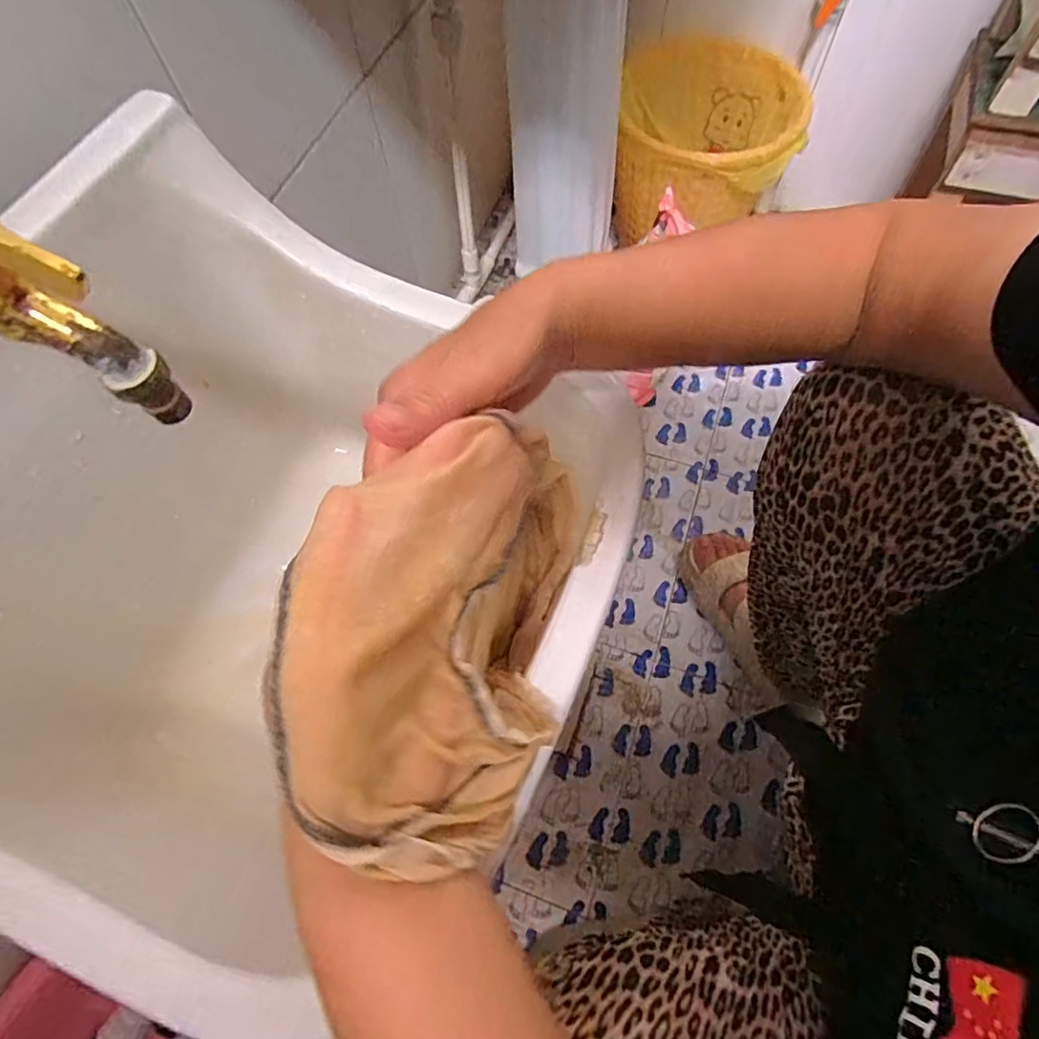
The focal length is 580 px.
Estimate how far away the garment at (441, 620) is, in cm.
22.8
